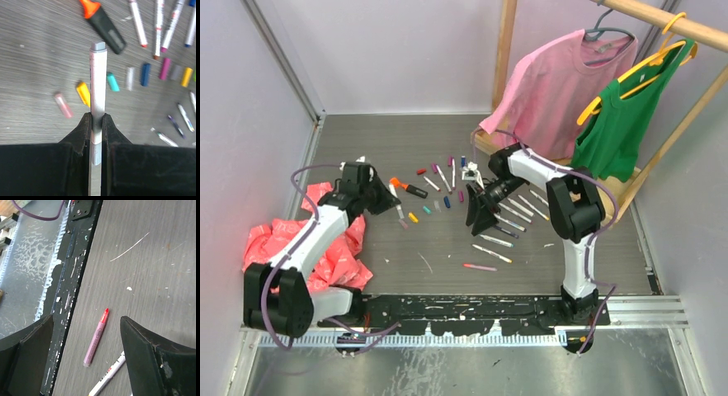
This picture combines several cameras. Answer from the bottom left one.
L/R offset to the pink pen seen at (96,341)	1.5 cm to the right.
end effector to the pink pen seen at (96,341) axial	3.8 cm.
